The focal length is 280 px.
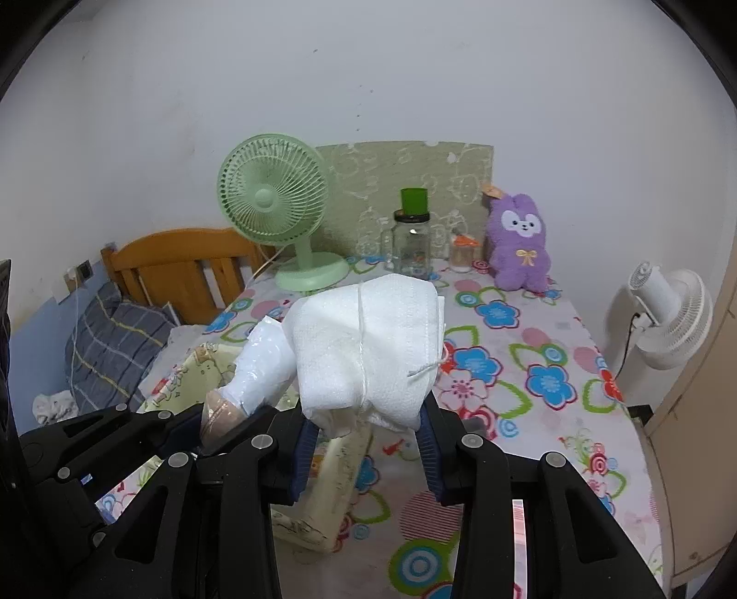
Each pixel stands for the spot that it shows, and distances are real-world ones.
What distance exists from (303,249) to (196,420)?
0.53 metres

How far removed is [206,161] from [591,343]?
1006 millimetres

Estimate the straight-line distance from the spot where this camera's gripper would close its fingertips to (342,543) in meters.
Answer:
0.18

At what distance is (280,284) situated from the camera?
0.61 meters

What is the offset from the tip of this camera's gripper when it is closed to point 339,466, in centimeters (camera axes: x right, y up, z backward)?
(-2.0, -7.0, -5.1)

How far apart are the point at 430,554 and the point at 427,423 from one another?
19.7 centimetres

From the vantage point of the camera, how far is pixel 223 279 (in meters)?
0.82

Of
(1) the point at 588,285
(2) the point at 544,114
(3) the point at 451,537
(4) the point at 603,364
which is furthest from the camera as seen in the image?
(1) the point at 588,285

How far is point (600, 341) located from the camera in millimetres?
695

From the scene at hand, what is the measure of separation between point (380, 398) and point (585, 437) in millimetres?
318

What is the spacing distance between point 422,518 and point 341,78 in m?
0.78

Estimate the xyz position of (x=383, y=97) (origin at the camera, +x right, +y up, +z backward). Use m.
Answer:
(0.038, 0.480, -0.488)

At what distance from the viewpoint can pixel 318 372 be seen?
0.10 m

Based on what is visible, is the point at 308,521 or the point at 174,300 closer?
the point at 308,521

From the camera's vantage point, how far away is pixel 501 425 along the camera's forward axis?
284 mm

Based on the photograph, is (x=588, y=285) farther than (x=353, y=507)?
Yes

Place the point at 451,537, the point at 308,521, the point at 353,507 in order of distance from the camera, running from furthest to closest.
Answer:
the point at 353,507 → the point at 451,537 → the point at 308,521

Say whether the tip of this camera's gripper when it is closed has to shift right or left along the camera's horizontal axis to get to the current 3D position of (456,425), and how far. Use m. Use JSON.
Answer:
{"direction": "right", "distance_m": 0.030}

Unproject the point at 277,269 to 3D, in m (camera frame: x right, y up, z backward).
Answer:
(-0.226, 0.119, -0.696)

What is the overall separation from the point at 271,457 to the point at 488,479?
0.06 metres

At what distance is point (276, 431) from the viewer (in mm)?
85

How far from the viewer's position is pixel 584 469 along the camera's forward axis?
0.684 feet

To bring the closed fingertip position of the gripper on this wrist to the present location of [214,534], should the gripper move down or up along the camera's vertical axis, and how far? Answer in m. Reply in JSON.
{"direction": "down", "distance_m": 0.031}

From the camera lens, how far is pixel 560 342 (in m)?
0.38

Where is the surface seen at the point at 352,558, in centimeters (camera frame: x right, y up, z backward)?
(-1.2, -21.2, -18.1)

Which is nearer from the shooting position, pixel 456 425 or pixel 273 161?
pixel 456 425

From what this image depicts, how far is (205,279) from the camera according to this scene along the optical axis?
0.85 meters
